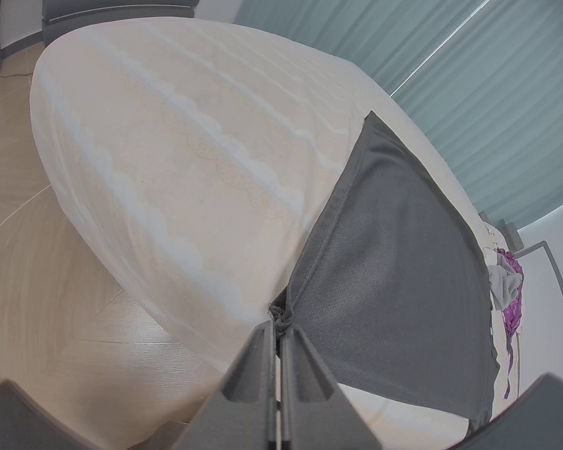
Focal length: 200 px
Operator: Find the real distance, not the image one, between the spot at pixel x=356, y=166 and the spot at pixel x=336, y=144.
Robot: 3.7 centimeters.
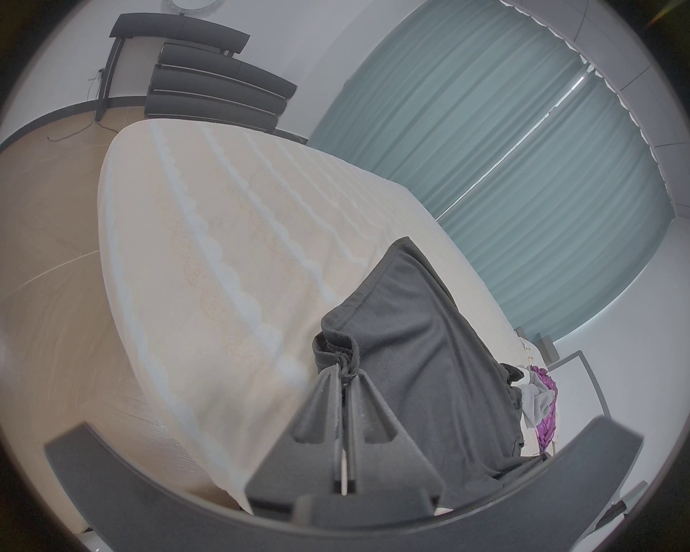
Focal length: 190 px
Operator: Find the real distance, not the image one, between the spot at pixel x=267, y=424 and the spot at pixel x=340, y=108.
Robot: 237.0 centimeters.
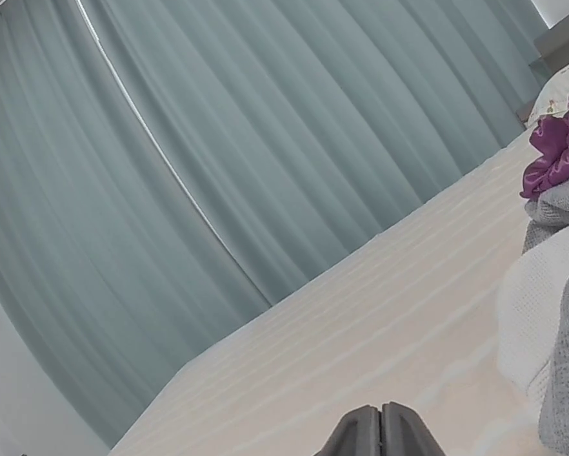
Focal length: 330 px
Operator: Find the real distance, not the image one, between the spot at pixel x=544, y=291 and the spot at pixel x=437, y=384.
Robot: 11.0 centimeters.
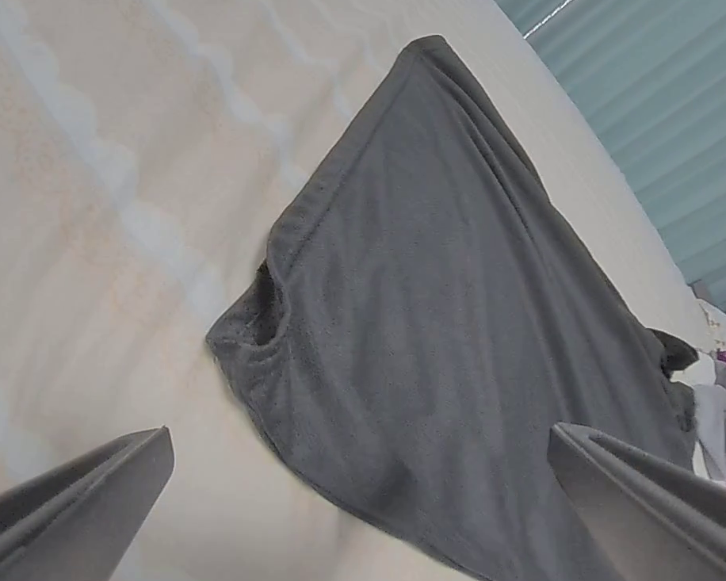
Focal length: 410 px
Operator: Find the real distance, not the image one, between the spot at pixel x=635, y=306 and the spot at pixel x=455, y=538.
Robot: 50.4 centimeters.
